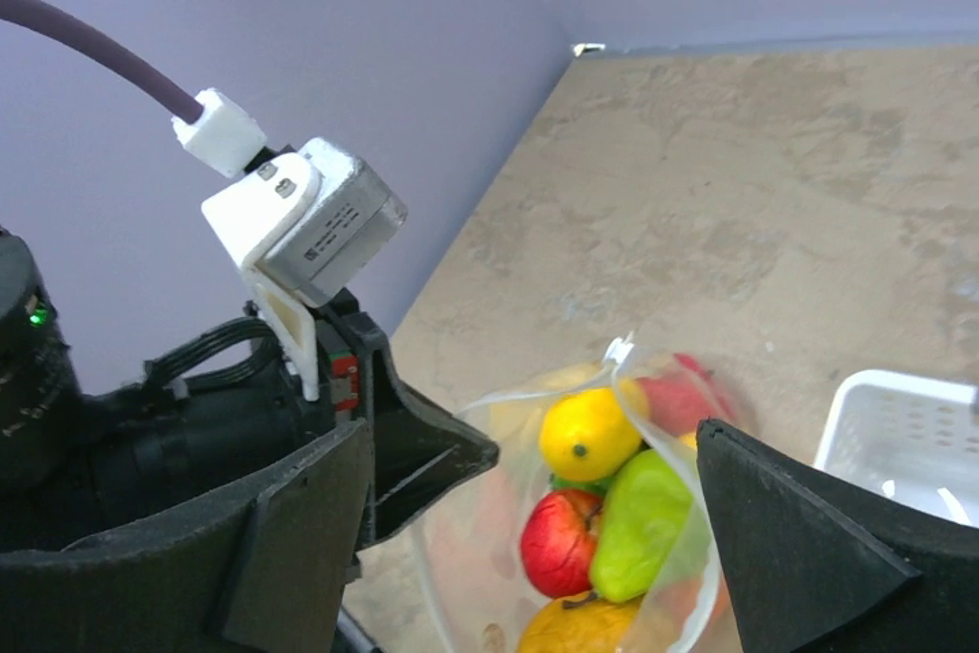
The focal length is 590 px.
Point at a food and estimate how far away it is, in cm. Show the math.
Location: (560, 533)
Edge pixels: (550, 596), (566, 488)
Span in the image = √((566 - 550)² + (596 - 488)²) = 109 px
Physical span ≈ 6.1 cm
Depth = focal length · physical span / span in the image = 590 · 6.1 / 109 = 33.0 cm
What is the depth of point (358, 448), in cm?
14.0
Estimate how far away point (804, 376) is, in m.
0.445
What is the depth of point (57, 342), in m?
0.148
